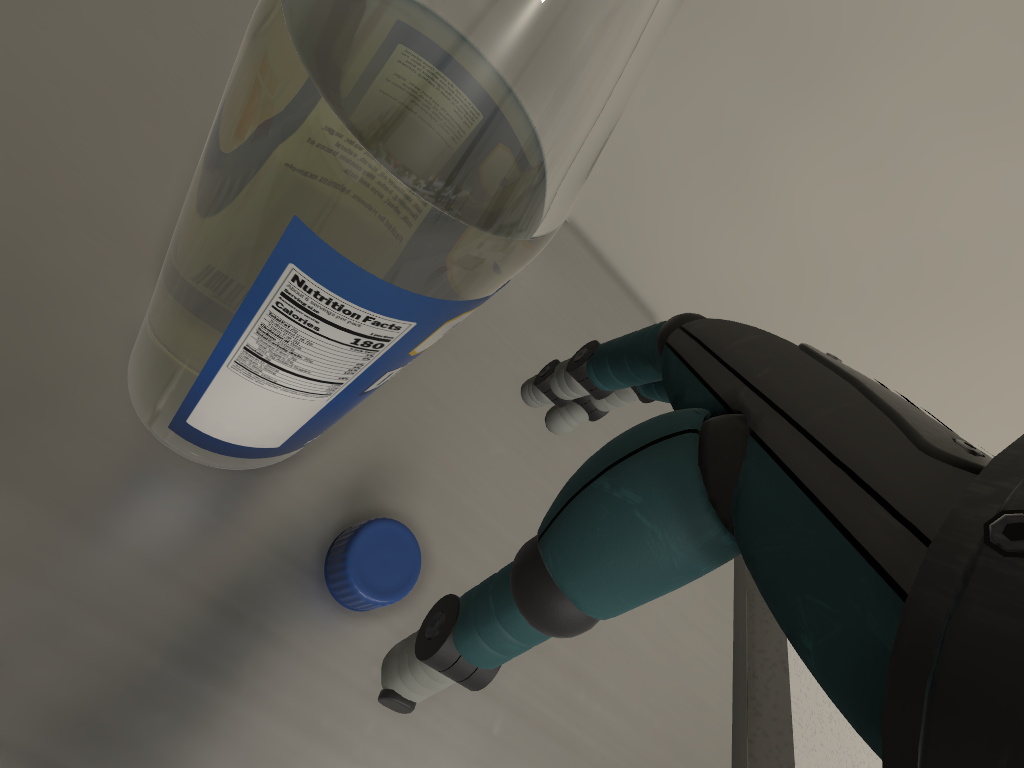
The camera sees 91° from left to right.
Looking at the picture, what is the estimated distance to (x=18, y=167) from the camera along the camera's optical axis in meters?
0.17

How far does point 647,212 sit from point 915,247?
18.3cm

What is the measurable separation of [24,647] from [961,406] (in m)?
0.57

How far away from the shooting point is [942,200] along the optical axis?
0.33 metres

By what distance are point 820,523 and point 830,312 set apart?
1.342ft

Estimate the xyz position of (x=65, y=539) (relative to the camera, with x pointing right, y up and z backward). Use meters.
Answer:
(-0.125, -0.044, -0.141)

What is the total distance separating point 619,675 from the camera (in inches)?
10.09

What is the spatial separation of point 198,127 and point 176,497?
0.16 meters

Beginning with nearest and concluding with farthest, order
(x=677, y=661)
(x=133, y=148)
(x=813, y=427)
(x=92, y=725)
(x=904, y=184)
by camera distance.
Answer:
1. (x=813, y=427)
2. (x=92, y=725)
3. (x=133, y=148)
4. (x=677, y=661)
5. (x=904, y=184)

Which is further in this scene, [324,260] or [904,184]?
[904,184]

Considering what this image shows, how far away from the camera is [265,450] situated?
0.520 feet

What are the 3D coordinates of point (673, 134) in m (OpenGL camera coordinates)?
(0.112, 0.174, -0.350)

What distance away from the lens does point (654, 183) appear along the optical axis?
0.38 metres

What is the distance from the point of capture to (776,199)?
35.6 centimetres

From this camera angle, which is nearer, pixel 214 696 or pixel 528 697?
pixel 214 696

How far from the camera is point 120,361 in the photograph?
16.7 cm

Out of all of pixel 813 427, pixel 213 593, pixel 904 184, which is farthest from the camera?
pixel 904 184

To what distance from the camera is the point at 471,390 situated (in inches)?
10.51

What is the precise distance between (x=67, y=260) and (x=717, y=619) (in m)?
0.38

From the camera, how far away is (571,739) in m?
0.22

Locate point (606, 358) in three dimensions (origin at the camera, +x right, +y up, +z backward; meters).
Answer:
(0.026, 0.007, -0.139)

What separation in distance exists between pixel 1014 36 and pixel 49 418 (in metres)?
0.47

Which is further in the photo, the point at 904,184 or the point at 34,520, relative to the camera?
the point at 904,184
